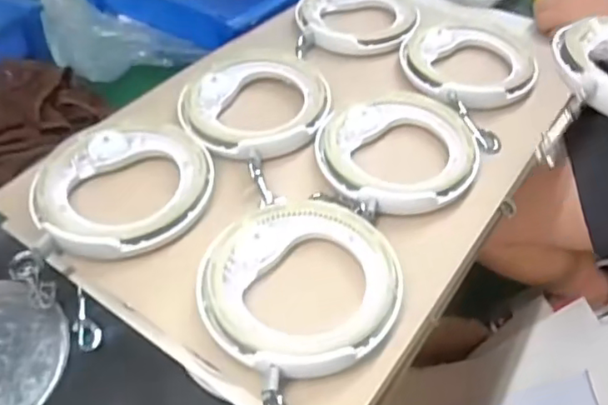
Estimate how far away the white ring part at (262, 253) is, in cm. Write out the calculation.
Edges: (195, 286), (403, 286)
Actual size ≈ 14.0 cm
Size in the image = 403 − 195 = 208 px
Focal length ≈ 580 px
Distance from the camera = focal length × actual size ÷ size in the image = 580 × 14.0 ÷ 208 = 39.0 cm
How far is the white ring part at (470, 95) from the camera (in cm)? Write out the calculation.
Edges: (398, 56), (539, 72)
Actual size ≈ 14.1 cm
Size in the image = √((539 − 398)² + (72 − 56)²) = 142 px
Distance from the camera = focal length × actual size ÷ size in the image = 580 × 14.1 ÷ 142 = 57.6 cm
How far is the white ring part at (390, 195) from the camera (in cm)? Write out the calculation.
Edges: (315, 153), (480, 153)
Actual size ≈ 13.8 cm
Size in the image = 480 − 315 = 165 px
Distance from the camera = focal length × actual size ÷ size in the image = 580 × 13.8 ÷ 165 = 48.5 cm
